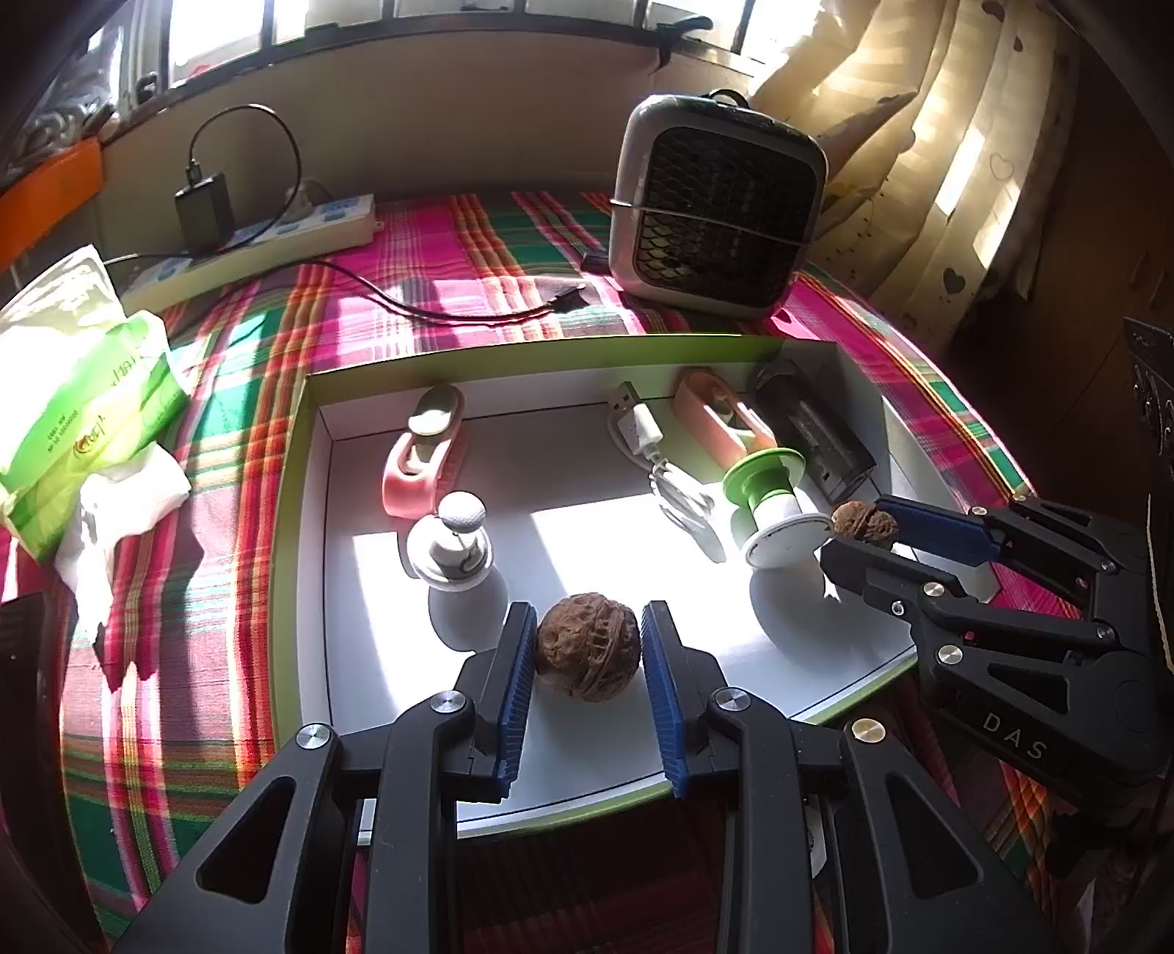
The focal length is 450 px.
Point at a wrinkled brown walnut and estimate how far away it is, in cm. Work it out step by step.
Location: (588, 637)
Edges: (541, 624), (636, 668)
Span in pixels = √((636 - 541)² + (668 - 624)²) = 105 px
Physical span ≈ 2.7 cm
Depth = focal length · physical span / span in pixels = 450 · 2.7 / 105 = 11.6 cm
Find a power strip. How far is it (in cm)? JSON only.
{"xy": [344, 223], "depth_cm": 26.6}
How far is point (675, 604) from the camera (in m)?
0.14
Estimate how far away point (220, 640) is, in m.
0.11
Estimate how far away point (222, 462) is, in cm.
15.1
